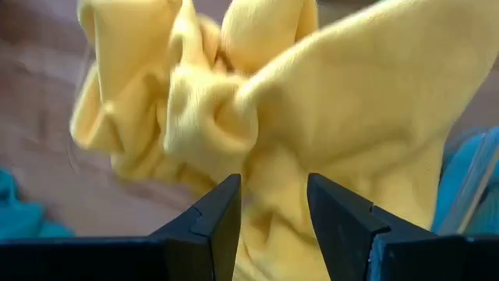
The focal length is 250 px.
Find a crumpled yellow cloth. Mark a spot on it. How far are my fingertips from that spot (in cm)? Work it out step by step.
Where the fingertips would meet: at (278, 184), depth ~ 10.9 cm
Crumpled yellow cloth: at (296, 124), depth ~ 13.6 cm
Forward = object depth - fingertip depth = 13.6 - 10.9 = 2.7 cm
Right of the fingertips ~ 1.2 cm
Down from the fingertips ~ -2.7 cm
Distance = sqrt(forward**2 + right**2 + down**2) = sqrt(2.7**2 + 1.2**2 + (-2.7)**2) = 4.0 cm
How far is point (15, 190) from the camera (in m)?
0.334
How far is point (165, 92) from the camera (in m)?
0.177
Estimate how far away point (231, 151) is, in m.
0.129
